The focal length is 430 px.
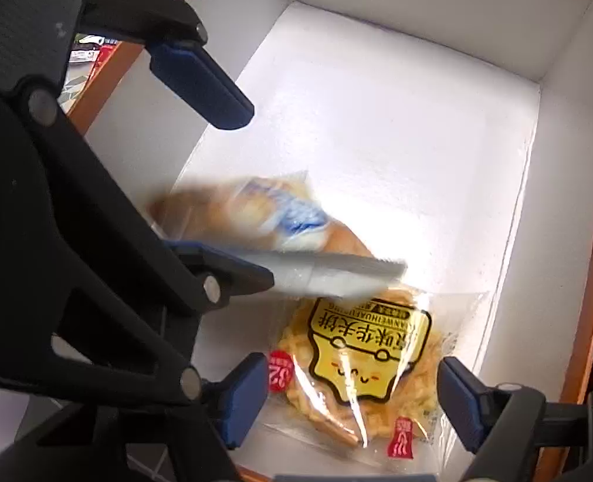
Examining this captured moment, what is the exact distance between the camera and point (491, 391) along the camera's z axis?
94 millimetres

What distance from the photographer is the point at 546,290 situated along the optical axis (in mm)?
168

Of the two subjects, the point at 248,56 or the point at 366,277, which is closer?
the point at 366,277

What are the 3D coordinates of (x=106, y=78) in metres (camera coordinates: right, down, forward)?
(-0.084, -0.070, 0.170)

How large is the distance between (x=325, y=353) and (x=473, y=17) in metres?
0.241

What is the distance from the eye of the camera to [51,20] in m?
0.072

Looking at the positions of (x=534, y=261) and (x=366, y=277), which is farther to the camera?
(x=534, y=261)

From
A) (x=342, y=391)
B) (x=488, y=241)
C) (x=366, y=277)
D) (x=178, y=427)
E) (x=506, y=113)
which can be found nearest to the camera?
(x=178, y=427)

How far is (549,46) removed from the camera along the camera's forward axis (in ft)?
0.811

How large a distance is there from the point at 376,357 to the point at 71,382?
0.504 ft

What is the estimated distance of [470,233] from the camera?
25.1 centimetres

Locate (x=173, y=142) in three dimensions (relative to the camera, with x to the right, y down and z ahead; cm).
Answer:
(-7.3, -5.8, 24.9)

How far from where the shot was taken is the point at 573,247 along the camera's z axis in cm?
15.4

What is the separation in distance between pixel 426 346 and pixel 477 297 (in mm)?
62

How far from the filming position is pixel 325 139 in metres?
0.277

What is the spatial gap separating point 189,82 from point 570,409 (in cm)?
15.1

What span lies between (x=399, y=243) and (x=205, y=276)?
0.164 meters

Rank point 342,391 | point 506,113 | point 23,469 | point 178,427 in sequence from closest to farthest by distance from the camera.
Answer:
point 23,469 < point 178,427 < point 342,391 < point 506,113

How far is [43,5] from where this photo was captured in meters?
0.071

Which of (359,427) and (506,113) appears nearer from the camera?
(359,427)

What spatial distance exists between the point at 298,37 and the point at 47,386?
30.5 cm

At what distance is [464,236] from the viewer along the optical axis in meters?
0.250

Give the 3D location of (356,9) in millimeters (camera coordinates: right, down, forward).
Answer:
(40, -176, 300)
